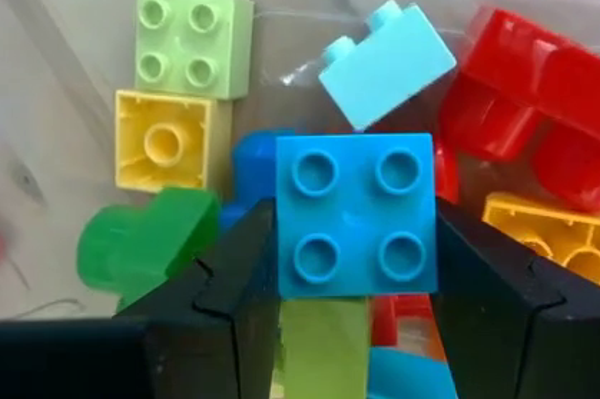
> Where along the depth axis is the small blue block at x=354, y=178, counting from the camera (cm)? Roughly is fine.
~9 centimeters
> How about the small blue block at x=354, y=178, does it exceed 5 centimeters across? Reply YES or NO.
NO
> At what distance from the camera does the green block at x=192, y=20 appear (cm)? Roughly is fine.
~14 centimeters
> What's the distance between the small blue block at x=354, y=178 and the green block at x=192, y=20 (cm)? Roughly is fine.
~8 centimeters
